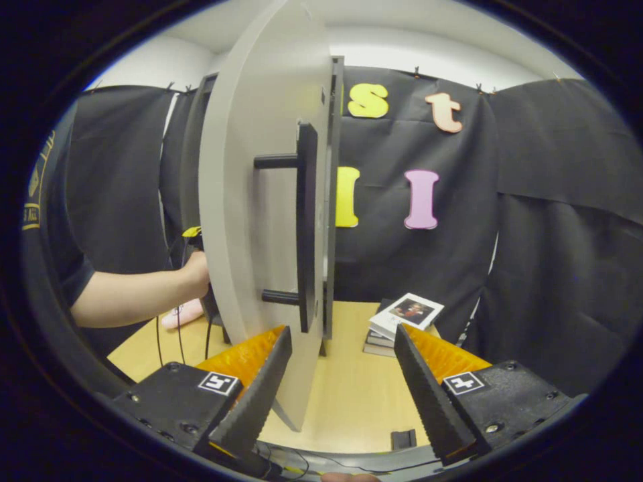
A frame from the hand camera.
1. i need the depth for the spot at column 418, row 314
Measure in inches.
approx. 23.7 inches
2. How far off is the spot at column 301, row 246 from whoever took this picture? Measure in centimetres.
approx. 13.5 centimetres
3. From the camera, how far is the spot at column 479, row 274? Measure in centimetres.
approx. 89.8 centimetres
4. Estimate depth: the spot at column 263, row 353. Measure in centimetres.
approx. 10.2 centimetres
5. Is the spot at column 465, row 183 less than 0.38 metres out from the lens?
nope
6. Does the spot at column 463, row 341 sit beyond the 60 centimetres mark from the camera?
yep
